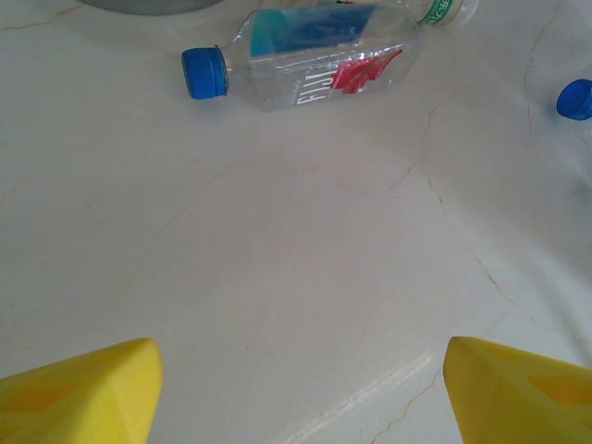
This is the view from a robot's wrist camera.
In which direction and by how much should the end effector translate sideways to align with the loose blue cap?
9.5 inches to the right
What is the projected distance from the fingertips to the loose blue cap along the approach direction?
Around 10.3 inches
whats the distance gripper tips -> the Fiji bottle
Around 7.6 inches
how far up or down should you move the gripper, in its own frame, to line up on the loose blue cap?
1.3 inches up
